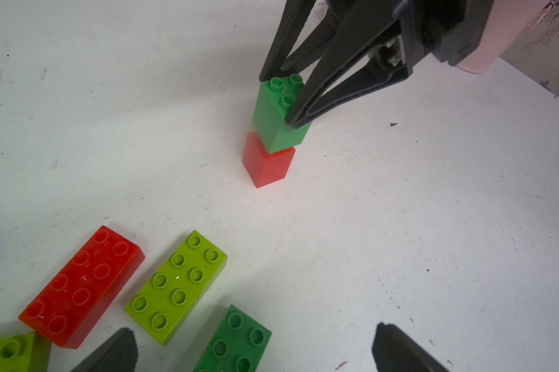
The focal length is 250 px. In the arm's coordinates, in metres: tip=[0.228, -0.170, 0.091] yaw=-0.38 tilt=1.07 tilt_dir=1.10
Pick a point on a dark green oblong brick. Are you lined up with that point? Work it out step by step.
Dark green oblong brick: at (223, 367)
Where the gripper would land, going straight down: (242, 352)
Offset right in the picture ~ -0.010 m
Offset up in the picture ~ -0.006 m
Picture right, in the arm's axes = (cos(yaw), sin(yaw)) = (cos(-0.38), sin(-0.38)) = (0.929, -0.371)
Picture up, in the arm's axes = (-sin(yaw), cos(yaw)) = (0.371, 0.929)
Move = offset right * picture right + offset up * picture up = -0.010 * (0.929, -0.371) + (-0.006) * (0.371, 0.929) = (-0.012, -0.002) m
Goal = tip + move = (0.228, -0.170) + (-0.012, -0.002) = (0.216, -0.172) m
Length of the move = sqrt((-0.012)**2 + (-0.002)**2) = 0.012 m
Lined up (within 0.02 m)? 0.012 < 0.02, so yes
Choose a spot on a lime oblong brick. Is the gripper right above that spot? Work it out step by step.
Lime oblong brick: at (177, 284)
Where the gripper would land, going straight down: (242, 352)
Offset right in the picture ~ -0.044 m
Offset up in the picture ~ 0.036 m
Picture right, in the arm's axes = (cos(yaw), sin(yaw)) = (cos(-0.38), sin(-0.38)) = (0.929, -0.371)
Picture up, in the arm's axes = (-sin(yaw), cos(yaw)) = (0.371, 0.929)
Move = offset right * picture right + offset up * picture up = -0.044 * (0.929, -0.371) + 0.036 * (0.371, 0.929) = (-0.028, 0.050) m
Goal = tip + move = (0.228, -0.170) + (-0.028, 0.050) = (0.200, -0.120) m
Length of the move = sqrt((-0.028)**2 + 0.050**2) = 0.057 m
Lined up (within 0.02 m)? 0.057 >= 0.02, so no
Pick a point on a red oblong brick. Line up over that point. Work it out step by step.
Red oblong brick: at (82, 288)
Where the gripper would land, going straight down: (242, 352)
Offset right in the picture ~ -0.097 m
Offset up in the picture ~ 0.030 m
Picture right, in the arm's axes = (cos(yaw), sin(yaw)) = (cos(-0.38), sin(-0.38)) = (0.929, -0.371)
Picture up, in the arm's axes = (-sin(yaw), cos(yaw)) = (0.371, 0.929)
Move = offset right * picture right + offset up * picture up = -0.097 * (0.929, -0.371) + 0.030 * (0.371, 0.929) = (-0.079, 0.064) m
Goal = tip + move = (0.228, -0.170) + (-0.079, 0.064) = (0.149, -0.106) m
Length of the move = sqrt((-0.079)**2 + 0.064**2) = 0.102 m
Lined up to begin with (within 0.02 m)? 0.102 >= 0.02, so no
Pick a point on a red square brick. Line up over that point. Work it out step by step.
Red square brick: at (267, 162)
Where the gripper would land, going straight down: (242, 352)
Offset right in the picture ~ 0.014 m
Offset up in the picture ~ 0.126 m
Picture right, in the arm's axes = (cos(yaw), sin(yaw)) = (cos(-0.38), sin(-0.38)) = (0.929, -0.371)
Picture up, in the arm's axes = (-sin(yaw), cos(yaw)) = (0.371, 0.929)
Move = offset right * picture right + offset up * picture up = 0.014 * (0.929, -0.371) + 0.126 * (0.371, 0.929) = (0.060, 0.112) m
Goal = tip + move = (0.228, -0.170) + (0.060, 0.112) = (0.288, -0.058) m
Length of the move = sqrt(0.060**2 + 0.112**2) = 0.127 m
Lined up to begin with (within 0.02 m)? 0.127 >= 0.02, so no
